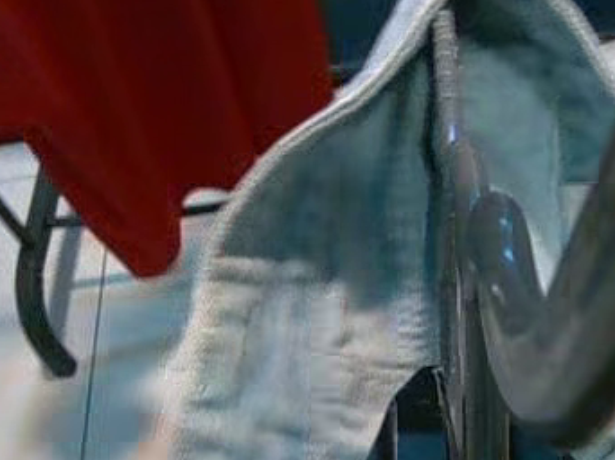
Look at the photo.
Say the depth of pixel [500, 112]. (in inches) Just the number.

5.4

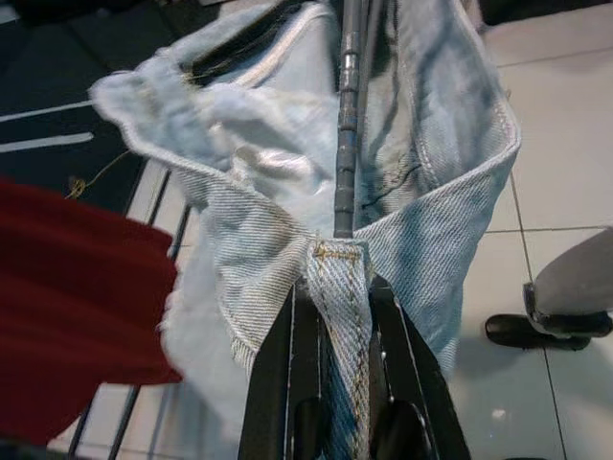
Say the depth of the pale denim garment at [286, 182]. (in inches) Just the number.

6.6

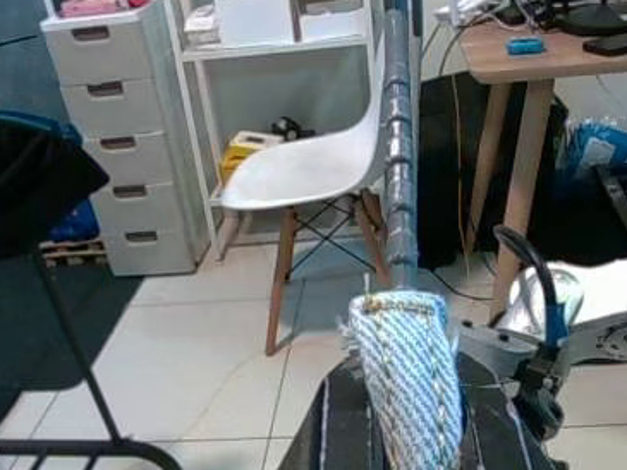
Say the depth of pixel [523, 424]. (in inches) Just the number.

3.1

